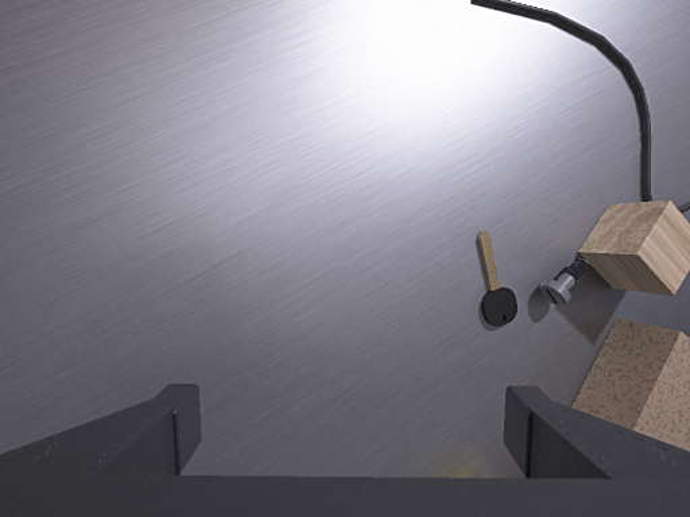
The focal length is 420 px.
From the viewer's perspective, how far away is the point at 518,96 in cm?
22.0

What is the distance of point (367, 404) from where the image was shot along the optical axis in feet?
0.669

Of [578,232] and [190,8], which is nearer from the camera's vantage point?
[190,8]

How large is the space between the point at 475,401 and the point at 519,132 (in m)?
0.146

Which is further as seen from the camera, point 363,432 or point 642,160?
point 642,160

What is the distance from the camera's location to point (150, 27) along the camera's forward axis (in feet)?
0.543

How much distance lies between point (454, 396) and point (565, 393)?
74 millimetres

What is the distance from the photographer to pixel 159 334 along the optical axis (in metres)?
0.173

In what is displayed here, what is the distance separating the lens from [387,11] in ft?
0.640

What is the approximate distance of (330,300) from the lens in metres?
0.195

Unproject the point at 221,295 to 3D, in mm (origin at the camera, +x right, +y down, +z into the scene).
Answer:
(-53, 16, 180)

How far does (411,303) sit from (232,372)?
91mm

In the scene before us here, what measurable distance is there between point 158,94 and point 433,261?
0.472 feet

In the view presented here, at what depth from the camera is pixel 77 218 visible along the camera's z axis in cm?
16.2

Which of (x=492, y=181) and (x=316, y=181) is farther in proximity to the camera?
(x=492, y=181)

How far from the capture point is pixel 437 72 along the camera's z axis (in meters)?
0.205

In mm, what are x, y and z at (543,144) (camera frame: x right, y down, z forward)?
(108, -62, 226)
